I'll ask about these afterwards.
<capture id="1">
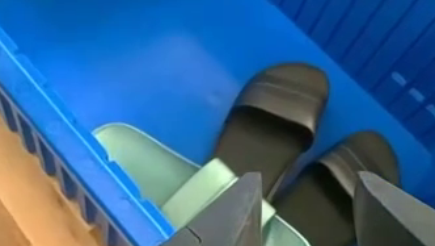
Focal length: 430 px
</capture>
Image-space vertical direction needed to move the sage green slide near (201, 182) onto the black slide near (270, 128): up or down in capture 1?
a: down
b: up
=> b: up
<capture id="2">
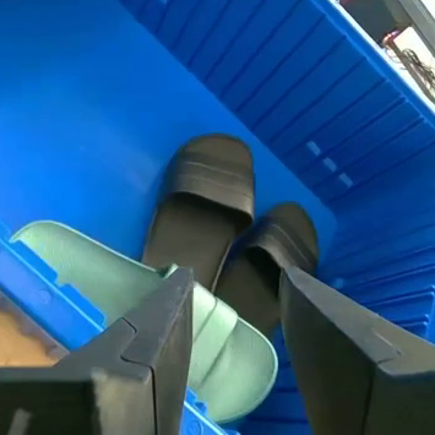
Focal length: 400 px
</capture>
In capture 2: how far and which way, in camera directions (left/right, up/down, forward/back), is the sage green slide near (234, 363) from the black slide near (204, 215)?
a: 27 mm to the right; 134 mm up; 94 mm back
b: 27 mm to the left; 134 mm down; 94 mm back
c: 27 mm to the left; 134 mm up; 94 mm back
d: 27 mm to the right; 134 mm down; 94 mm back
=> d: 27 mm to the right; 134 mm down; 94 mm back
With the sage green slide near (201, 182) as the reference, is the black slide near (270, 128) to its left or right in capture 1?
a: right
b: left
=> a: right
